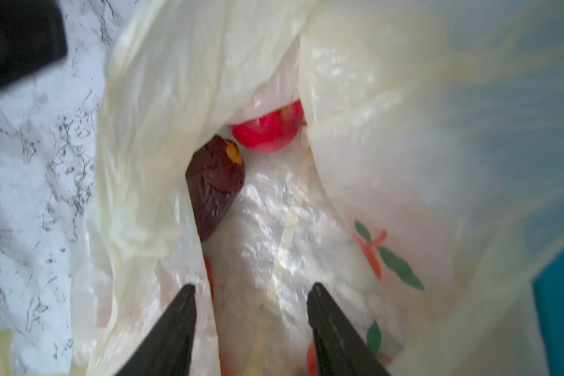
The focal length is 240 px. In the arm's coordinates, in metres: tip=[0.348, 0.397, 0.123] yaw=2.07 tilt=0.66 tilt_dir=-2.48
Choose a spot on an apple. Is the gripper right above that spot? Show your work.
Apple: pixel (266, 128)
Where the gripper would land: (270, 257)
Offset right in the image ≈ 0.000 m
Offset up in the image ≈ 0.084 m
Image right, in the arm's axes = (cos(yaw), sin(yaw)) = (cos(2.07), sin(2.07)) = (-0.479, 0.878)
Image up, in the arm's axes = (-sin(yaw), cos(yaw)) = (-0.878, -0.479)
Move = offset right × image right + offset up × image up = 0.000 × (-0.479, 0.878) + 0.084 × (-0.878, -0.479) = (-0.074, -0.040) m
New position = tip + move = (0.348, 0.397) + (-0.074, -0.040) = (0.274, 0.357) m
Length of the move = √((-0.074)² + (-0.040)²) = 0.084 m
Lined up (within 0.02 m)? 0.084 ≥ 0.02, so no
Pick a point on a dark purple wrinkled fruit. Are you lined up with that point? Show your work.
Dark purple wrinkled fruit: pixel (213, 181)
Where the gripper would land: (270, 257)
Offset right in the image ≈ -0.034 m
Offset up in the image ≈ 0.052 m
Image right, in the arm's axes = (cos(yaw), sin(yaw)) = (cos(2.07), sin(2.07)) = (-0.479, 0.878)
Image up, in the arm's axes = (-sin(yaw), cos(yaw)) = (-0.878, -0.479)
Move = offset right × image right + offset up × image up = -0.034 × (-0.479, 0.878) + 0.052 × (-0.878, -0.479) = (-0.029, -0.055) m
New position = tip + move = (0.348, 0.397) + (-0.029, -0.055) = (0.319, 0.342) m
Length of the move = √((-0.029)² + (-0.055)²) = 0.062 m
Lined up (within 0.02 m)? 0.062 ≥ 0.02, so no
